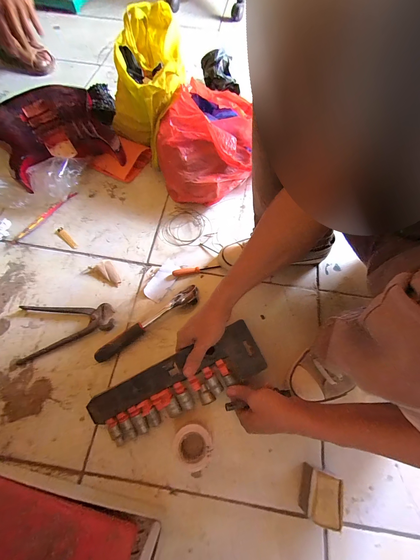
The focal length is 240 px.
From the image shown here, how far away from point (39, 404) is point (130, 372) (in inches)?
6.54

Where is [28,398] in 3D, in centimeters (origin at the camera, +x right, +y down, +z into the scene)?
(-33.5, 21.8, 45.0)

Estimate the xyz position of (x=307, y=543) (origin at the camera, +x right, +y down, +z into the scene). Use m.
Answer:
(0.151, 0.411, 0.379)

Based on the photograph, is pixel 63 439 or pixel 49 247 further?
pixel 49 247

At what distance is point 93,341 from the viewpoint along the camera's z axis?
1.612ft

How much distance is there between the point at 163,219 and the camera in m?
0.622

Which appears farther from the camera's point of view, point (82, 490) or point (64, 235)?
point (64, 235)

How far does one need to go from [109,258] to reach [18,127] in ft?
1.587

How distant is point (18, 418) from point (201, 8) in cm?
184.7

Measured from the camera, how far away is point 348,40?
0.559m

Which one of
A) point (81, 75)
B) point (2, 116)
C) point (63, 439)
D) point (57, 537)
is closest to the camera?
point (57, 537)

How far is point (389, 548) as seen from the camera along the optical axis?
0.377m

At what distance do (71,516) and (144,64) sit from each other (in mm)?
892

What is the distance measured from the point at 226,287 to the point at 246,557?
418mm

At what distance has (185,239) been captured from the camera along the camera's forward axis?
0.606 meters

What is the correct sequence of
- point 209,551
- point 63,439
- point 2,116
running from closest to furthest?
point 209,551 < point 63,439 < point 2,116

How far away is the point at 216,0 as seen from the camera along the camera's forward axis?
4.176 feet

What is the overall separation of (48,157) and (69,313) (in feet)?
1.344

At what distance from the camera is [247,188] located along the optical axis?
68.4cm

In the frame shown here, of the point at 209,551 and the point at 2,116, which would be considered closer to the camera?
the point at 209,551

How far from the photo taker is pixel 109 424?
417 mm

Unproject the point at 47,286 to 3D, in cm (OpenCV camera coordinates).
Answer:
(-36.3, 1.5, 54.4)

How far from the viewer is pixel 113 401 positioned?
16.45 inches
